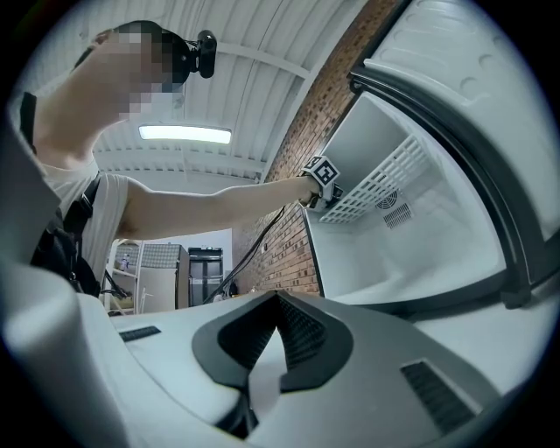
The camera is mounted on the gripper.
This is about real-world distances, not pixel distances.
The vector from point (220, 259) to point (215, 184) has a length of 3.5 m.
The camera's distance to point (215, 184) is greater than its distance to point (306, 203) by 1.8 m.
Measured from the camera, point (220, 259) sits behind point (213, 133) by 3.6 m.
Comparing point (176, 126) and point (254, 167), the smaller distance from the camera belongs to point (176, 126).
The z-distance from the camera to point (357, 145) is 0.3 m.
